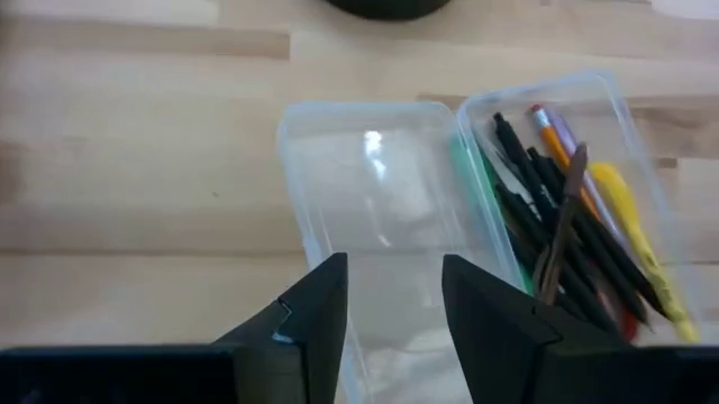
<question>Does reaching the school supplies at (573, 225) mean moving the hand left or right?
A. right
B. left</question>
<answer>A</answer>
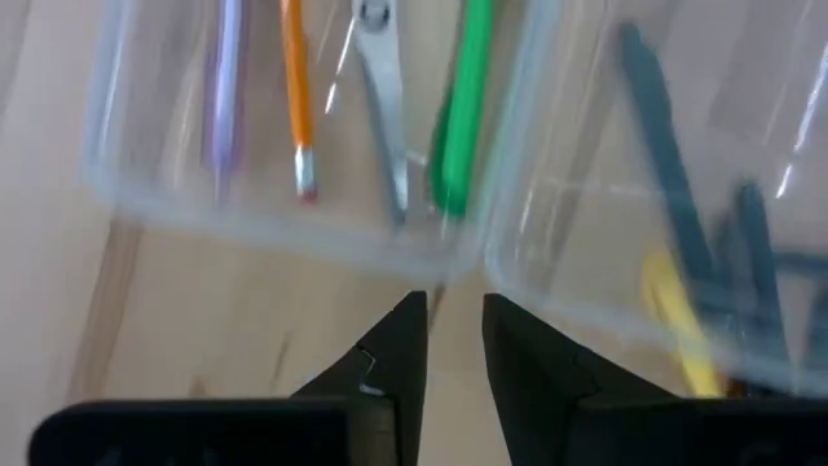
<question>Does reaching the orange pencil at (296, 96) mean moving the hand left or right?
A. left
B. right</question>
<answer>A</answer>
